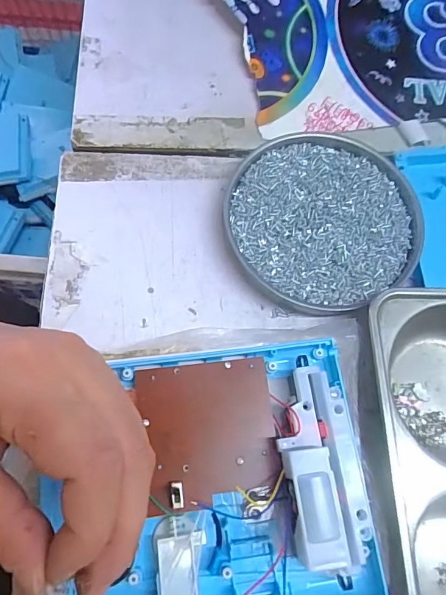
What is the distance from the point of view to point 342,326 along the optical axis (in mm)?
273

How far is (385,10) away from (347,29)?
0.039 metres

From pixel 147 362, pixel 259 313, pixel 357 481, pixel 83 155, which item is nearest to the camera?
pixel 357 481

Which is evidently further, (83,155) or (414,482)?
(83,155)

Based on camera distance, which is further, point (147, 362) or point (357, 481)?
point (147, 362)

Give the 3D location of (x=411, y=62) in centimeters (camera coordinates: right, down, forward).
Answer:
(15.7, -19.6, 36.9)

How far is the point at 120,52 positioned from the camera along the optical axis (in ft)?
1.218

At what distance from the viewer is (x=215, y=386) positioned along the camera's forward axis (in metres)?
0.246

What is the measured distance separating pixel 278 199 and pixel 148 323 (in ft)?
0.422

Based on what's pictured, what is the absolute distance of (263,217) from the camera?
317mm

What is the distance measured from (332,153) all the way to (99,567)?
0.986 ft

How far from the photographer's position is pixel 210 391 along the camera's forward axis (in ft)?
0.804

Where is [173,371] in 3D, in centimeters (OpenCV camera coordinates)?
(-2.8, 4.1, 24.6)

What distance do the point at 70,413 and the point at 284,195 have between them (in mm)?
232

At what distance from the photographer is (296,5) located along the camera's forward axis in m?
0.377

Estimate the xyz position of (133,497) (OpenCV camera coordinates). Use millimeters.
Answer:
(-31, 69, 154)

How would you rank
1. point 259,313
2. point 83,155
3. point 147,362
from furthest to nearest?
point 83,155 → point 259,313 → point 147,362

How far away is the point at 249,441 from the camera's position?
0.776 ft

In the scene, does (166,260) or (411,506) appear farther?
(166,260)

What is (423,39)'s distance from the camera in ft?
1.228

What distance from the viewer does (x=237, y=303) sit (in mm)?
307

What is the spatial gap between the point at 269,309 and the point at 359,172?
0.125 meters

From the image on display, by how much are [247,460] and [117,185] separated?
8.59 inches
